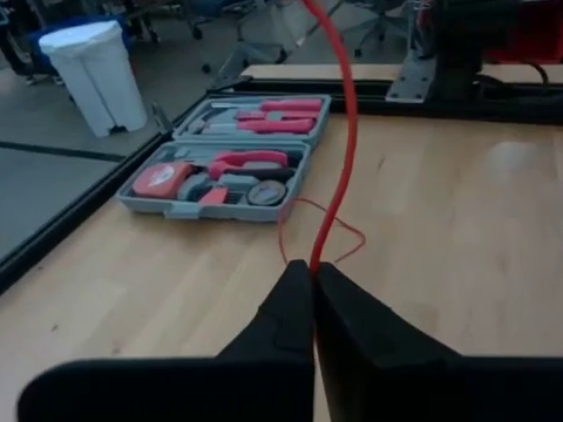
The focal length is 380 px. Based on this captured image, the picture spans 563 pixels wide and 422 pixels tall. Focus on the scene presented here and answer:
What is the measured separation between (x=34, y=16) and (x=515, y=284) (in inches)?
157.84

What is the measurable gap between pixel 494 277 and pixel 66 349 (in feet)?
1.138

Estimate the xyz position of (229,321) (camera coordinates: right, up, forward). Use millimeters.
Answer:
(-42, -89, 302)

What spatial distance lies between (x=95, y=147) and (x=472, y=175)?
2.484 m

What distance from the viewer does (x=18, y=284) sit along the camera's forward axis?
37.5 cm

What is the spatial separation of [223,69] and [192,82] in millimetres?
267

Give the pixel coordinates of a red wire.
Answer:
[351,129]

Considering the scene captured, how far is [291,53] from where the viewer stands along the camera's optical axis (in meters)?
3.233

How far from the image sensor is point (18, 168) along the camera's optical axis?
236.5cm

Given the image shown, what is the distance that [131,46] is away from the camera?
419.4 cm

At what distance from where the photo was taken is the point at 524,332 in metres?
0.257

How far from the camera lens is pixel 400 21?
3.144m

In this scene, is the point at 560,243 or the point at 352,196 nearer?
the point at 560,243

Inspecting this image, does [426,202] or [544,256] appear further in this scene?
[426,202]

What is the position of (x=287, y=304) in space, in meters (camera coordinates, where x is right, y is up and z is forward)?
(0.001, -0.019, 0.077)

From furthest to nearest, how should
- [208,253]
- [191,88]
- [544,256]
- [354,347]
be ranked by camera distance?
[191,88] → [208,253] → [544,256] → [354,347]

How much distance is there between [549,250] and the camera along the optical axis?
0.306 meters

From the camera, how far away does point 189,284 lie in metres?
0.339
